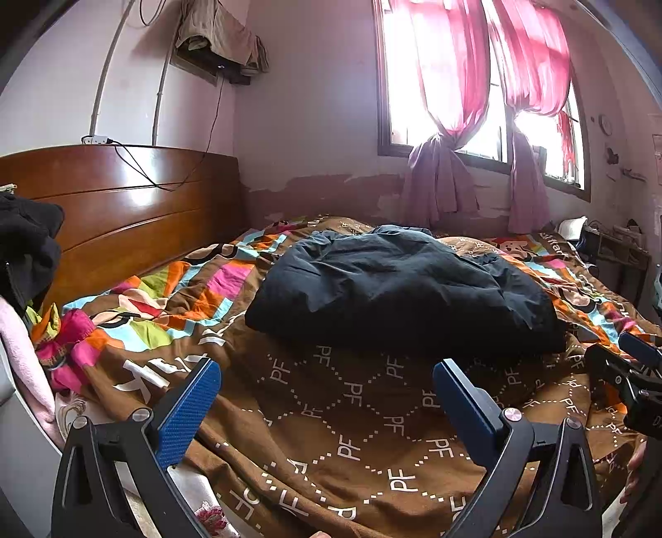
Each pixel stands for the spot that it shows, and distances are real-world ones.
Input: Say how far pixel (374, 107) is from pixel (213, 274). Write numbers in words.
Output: one hundred forty centimetres
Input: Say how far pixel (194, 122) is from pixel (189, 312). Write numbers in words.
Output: one hundred eighteen centimetres
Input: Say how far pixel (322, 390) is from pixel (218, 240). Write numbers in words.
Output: one hundred twenty centimetres
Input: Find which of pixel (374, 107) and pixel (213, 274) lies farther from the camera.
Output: pixel (374, 107)
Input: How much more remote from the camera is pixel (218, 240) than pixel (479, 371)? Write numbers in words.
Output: ninety-six centimetres
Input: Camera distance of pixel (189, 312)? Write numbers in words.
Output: fifty-five centimetres
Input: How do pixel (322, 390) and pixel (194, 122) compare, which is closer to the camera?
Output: pixel (322, 390)
